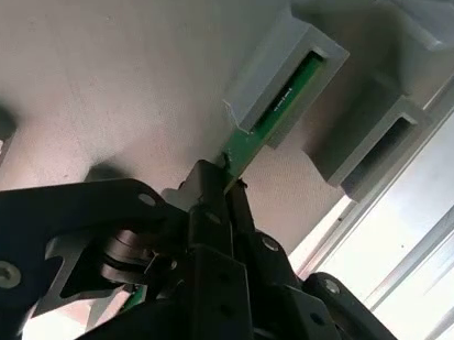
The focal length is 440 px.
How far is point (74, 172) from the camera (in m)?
0.17
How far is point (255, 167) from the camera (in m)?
0.16
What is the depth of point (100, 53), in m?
0.14
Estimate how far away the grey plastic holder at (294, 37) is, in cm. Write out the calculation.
True size ~ 3.5 cm
Edges: (242, 130), (318, 30)
Size in the image = sqrt((318 - 242)**2 + (130 - 30)**2) = 126 px
Depth = focal length * true size / size in the image = 440 * 3.5 / 126 = 12.2 cm
